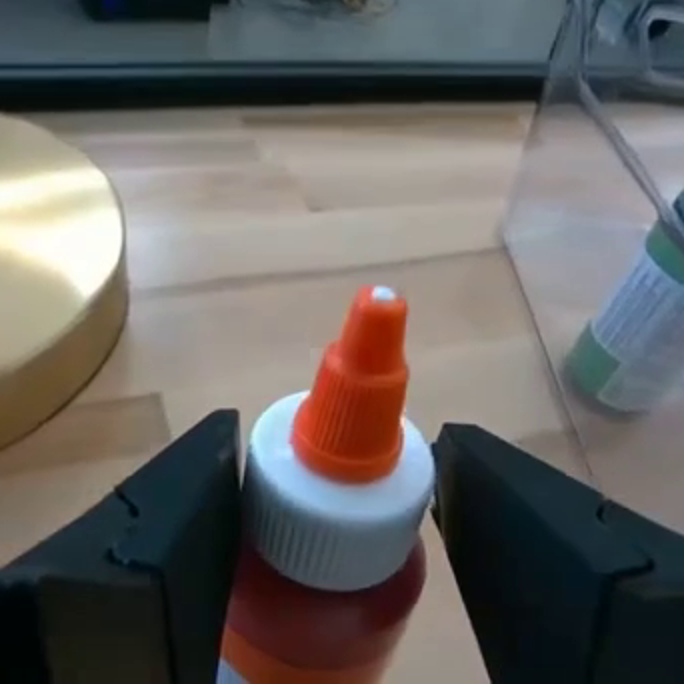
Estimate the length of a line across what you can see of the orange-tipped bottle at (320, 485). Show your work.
Real span ≈ 2.6 cm
Endpoints: (244, 476), (429, 499)
Span in the image = √((429 − 244)² + (499 − 476)²) = 186 px
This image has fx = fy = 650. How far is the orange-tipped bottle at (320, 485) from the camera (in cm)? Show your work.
Distance from the camera = focal length × real span ÷ span in the image = 650 × 2.6 ÷ 186 = 9.1 cm
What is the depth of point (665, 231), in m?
0.196
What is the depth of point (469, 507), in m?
0.093
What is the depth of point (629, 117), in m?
0.420
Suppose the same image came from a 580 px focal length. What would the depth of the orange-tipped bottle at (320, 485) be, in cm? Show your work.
Distance from the camera = focal length × real span ÷ span in the image = 580 × 2.6 ÷ 186 = 8.1 cm
